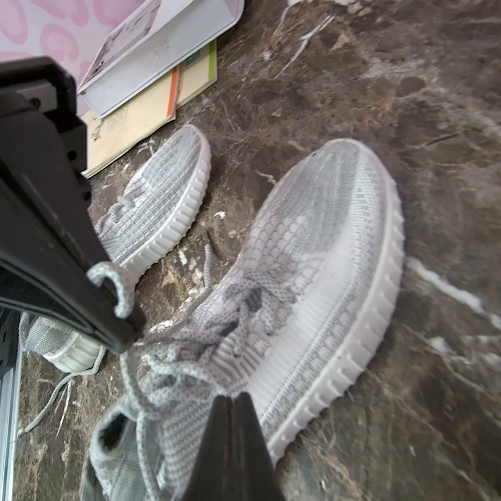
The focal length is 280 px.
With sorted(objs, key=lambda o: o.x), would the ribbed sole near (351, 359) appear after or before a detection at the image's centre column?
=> after
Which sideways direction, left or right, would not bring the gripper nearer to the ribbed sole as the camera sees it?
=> left
